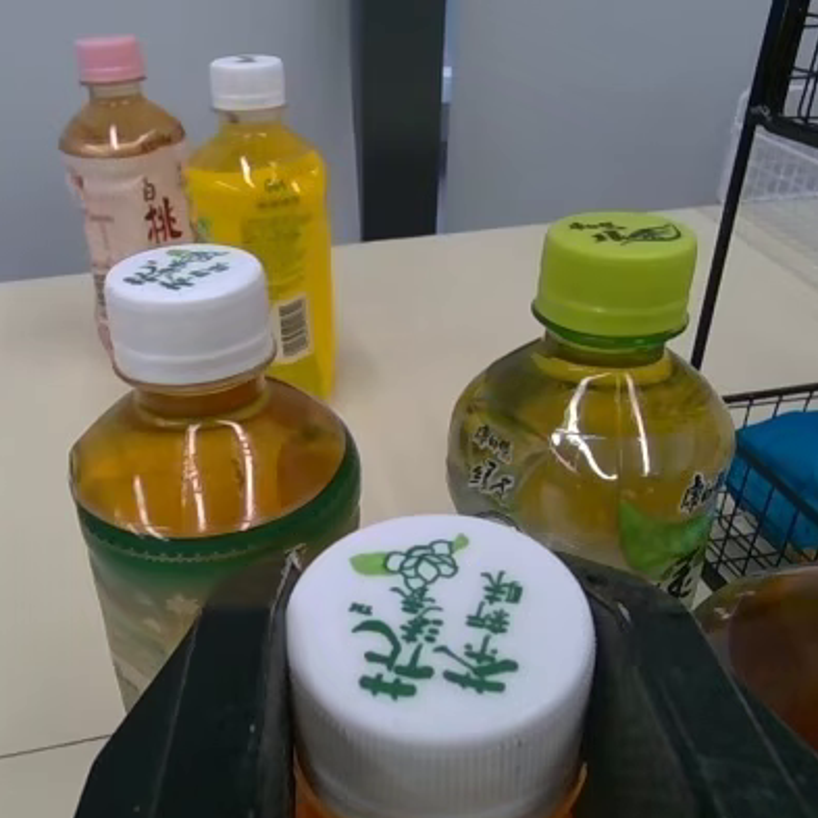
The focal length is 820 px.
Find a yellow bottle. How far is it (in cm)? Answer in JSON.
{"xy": [257, 182], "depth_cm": 32.6}
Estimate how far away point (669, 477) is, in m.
0.164
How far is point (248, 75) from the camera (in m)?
0.314
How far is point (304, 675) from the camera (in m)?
0.076
